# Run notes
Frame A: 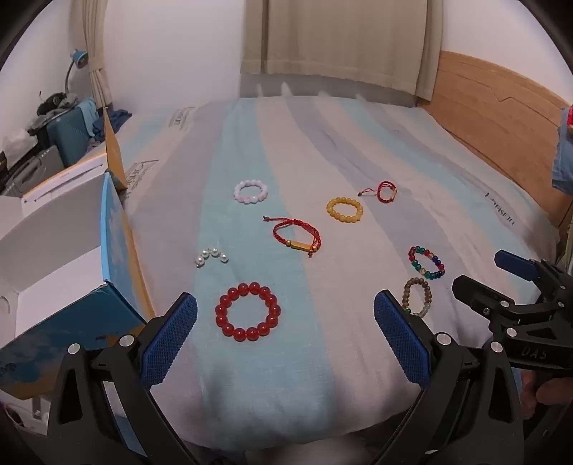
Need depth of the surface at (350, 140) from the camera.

687 mm

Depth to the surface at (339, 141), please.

666 mm

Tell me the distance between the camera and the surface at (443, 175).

547 mm

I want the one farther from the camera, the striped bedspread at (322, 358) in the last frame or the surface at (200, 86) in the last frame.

the surface at (200, 86) in the last frame

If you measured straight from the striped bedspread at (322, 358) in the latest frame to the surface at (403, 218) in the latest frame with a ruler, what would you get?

298 mm

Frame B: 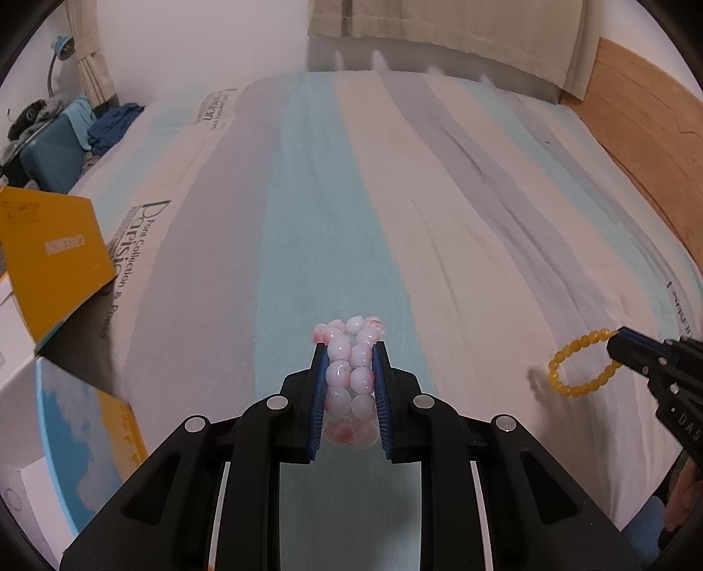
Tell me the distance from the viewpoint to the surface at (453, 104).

618 mm

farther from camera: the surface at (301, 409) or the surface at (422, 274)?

the surface at (422, 274)

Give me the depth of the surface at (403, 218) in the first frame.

372 mm

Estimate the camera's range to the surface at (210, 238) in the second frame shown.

302 mm

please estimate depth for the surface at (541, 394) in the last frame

193 mm

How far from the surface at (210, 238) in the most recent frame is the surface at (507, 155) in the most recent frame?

610 mm

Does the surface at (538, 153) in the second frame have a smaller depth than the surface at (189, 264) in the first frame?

no

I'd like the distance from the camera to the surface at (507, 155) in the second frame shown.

480 mm

